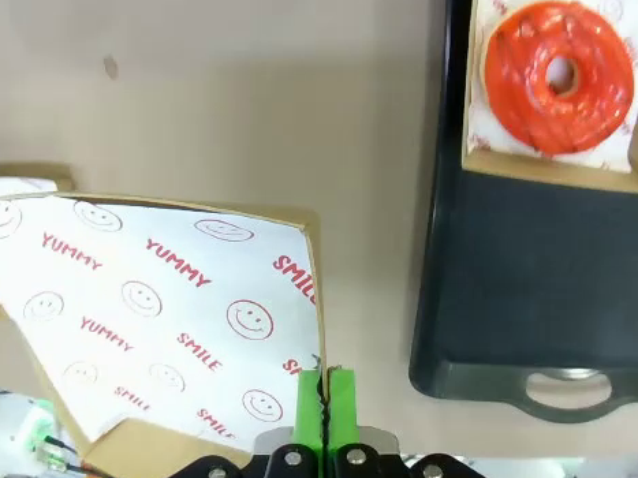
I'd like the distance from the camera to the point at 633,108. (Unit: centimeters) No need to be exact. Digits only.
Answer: 27
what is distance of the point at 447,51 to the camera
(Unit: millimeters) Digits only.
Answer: 260
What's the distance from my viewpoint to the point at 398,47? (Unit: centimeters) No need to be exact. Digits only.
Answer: 29
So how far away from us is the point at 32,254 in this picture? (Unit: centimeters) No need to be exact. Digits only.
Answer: 16
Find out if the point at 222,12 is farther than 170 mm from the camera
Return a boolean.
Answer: True
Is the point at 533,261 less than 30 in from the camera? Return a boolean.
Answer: True
